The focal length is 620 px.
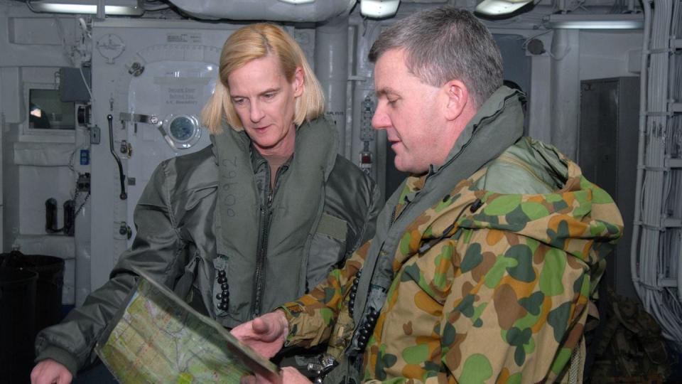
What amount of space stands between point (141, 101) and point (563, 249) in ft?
13.3

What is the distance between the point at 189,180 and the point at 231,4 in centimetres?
284

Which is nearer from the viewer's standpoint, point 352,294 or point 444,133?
point 444,133

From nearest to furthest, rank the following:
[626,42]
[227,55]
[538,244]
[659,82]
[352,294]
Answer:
[538,244] → [352,294] → [227,55] → [659,82] → [626,42]

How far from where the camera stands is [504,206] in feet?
3.86

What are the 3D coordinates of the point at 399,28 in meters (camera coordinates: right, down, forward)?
(0.14, -0.40, 1.52)

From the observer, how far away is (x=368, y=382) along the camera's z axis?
129 cm

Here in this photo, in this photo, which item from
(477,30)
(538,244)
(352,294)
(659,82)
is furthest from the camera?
(659,82)

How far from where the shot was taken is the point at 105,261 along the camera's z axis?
16.5ft

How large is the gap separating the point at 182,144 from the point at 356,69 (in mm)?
1741

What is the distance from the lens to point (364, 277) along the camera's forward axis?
5.12 feet

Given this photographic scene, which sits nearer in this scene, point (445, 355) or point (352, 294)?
point (445, 355)

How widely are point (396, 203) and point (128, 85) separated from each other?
3.70 m

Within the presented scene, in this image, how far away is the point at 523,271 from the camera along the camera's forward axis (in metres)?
1.15

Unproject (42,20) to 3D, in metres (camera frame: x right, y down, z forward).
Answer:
(-2.75, -1.58, 5.68)

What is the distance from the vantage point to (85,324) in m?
1.84

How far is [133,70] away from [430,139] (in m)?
3.74

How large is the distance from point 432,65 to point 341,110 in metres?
3.93

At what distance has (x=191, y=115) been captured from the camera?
4.67 m

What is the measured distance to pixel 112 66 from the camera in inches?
191

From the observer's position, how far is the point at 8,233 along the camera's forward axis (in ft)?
19.4

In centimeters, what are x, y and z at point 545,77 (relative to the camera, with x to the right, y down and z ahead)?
(187, -104, 564)

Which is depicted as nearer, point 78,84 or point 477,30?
point 477,30
